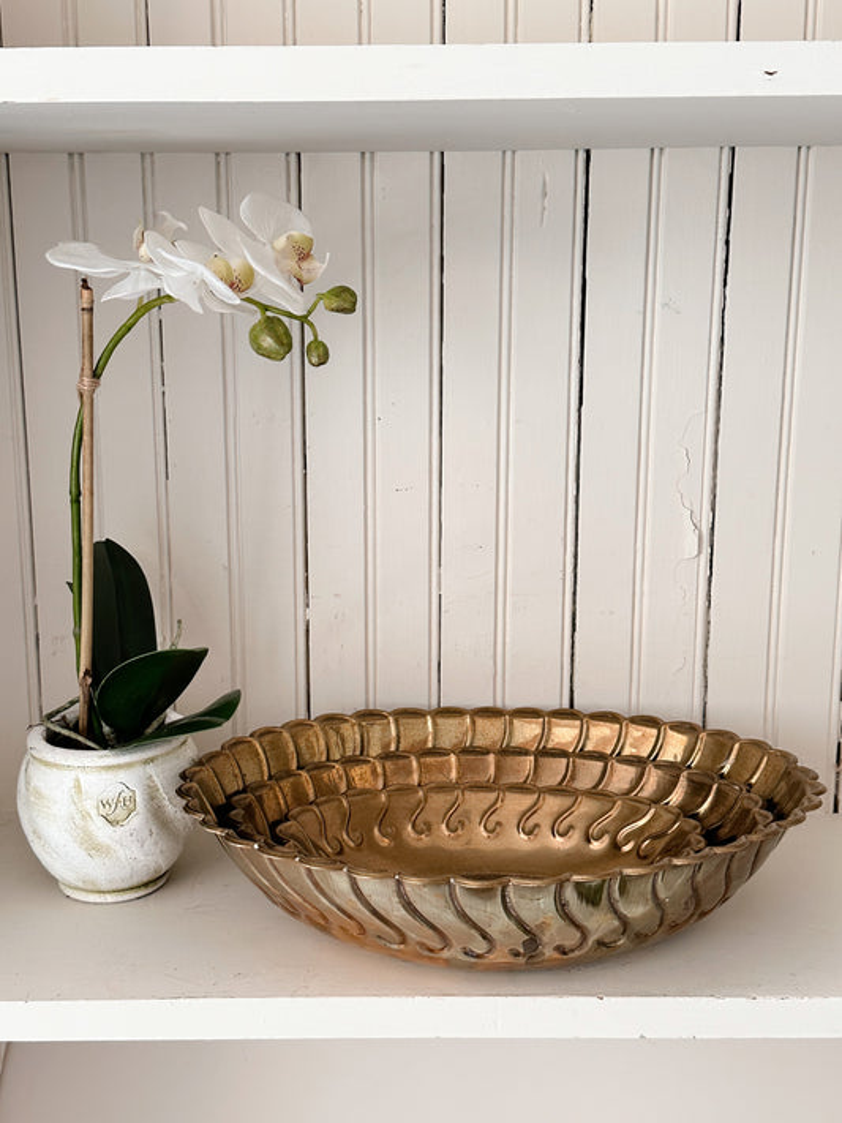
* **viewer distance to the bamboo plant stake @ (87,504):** 973mm.
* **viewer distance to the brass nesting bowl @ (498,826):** 1048mm.
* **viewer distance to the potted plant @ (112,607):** 1040mm.
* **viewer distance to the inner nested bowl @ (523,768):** 1083mm.
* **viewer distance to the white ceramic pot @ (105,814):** 977mm.
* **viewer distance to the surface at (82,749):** 995mm.
